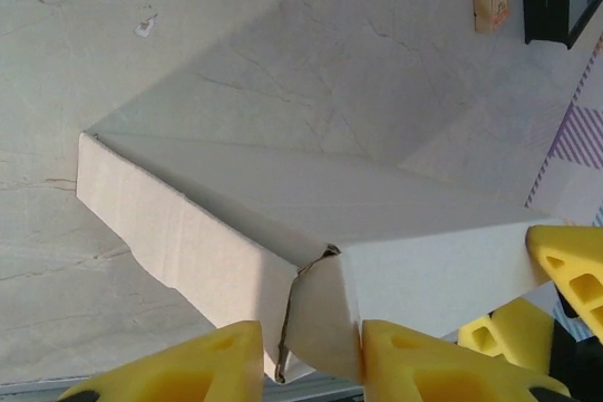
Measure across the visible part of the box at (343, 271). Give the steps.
True span ≈ 15.9 cm
Opposite edges: (132, 251), (528, 290)
Apparent span = √((528 - 132)² + (290 - 251)²) = 398 px
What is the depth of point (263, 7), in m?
0.21
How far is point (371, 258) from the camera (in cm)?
10.5
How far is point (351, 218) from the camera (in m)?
0.13
